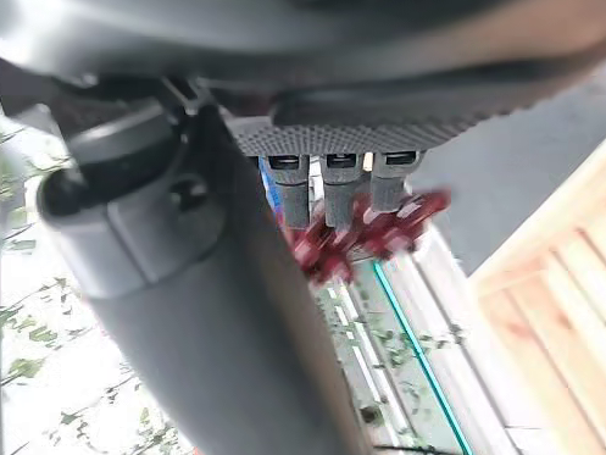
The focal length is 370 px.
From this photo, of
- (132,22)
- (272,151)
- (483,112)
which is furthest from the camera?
(272,151)

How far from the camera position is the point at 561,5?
0.157ft

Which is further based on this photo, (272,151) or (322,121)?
(272,151)

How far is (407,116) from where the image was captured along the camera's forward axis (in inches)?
2.57

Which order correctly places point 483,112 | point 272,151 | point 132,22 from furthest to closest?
1. point 272,151
2. point 483,112
3. point 132,22

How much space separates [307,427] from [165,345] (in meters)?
0.035

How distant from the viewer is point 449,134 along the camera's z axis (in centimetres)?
8.4

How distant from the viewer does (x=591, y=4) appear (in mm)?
49

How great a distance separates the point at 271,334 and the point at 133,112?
0.041 meters

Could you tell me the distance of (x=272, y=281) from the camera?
0.065 m

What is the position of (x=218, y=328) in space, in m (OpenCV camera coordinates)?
(-0.014, 0.017, 0.060)

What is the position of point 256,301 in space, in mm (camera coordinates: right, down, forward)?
(-8, 13, 62)

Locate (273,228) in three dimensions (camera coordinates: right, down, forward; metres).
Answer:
(-0.006, 0.000, 0.067)

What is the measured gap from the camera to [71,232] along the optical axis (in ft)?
0.165

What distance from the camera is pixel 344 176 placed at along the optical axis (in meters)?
0.162

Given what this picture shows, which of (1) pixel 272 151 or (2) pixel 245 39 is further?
(1) pixel 272 151

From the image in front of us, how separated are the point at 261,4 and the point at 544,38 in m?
0.037

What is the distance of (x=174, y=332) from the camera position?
0.193ft

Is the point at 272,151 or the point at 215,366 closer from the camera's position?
the point at 215,366

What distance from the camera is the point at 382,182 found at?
14.7cm

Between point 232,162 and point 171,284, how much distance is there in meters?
0.022

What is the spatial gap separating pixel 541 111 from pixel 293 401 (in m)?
0.557

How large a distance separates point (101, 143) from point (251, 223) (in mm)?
24
